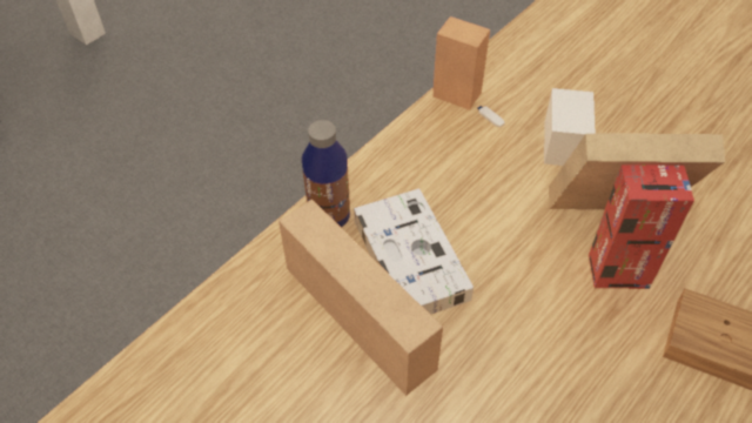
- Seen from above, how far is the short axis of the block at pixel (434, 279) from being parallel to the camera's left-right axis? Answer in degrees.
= 21
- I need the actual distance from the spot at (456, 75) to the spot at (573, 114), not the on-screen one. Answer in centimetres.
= 17
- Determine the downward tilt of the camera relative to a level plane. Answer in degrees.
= 52
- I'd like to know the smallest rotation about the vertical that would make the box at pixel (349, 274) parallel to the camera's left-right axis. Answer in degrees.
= 50
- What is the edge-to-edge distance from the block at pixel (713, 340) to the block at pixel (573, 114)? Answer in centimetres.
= 21
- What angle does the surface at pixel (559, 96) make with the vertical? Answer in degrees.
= 90
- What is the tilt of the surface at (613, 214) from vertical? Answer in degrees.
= 0
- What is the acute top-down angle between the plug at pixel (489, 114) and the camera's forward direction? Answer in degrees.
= 39
